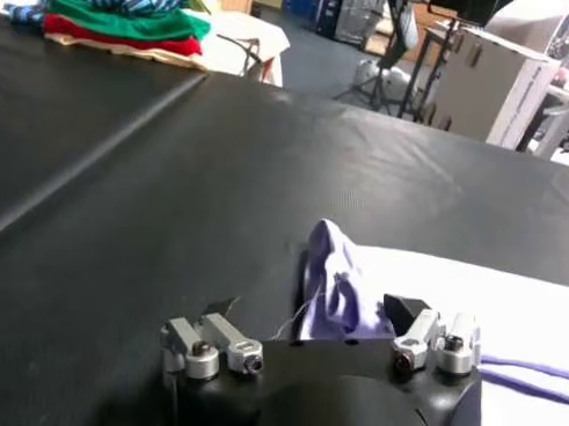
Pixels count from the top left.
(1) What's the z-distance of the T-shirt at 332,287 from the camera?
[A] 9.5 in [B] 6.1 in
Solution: A
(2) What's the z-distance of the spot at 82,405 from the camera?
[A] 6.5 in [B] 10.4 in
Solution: A
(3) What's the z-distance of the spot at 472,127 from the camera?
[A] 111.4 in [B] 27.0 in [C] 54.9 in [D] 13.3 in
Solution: C
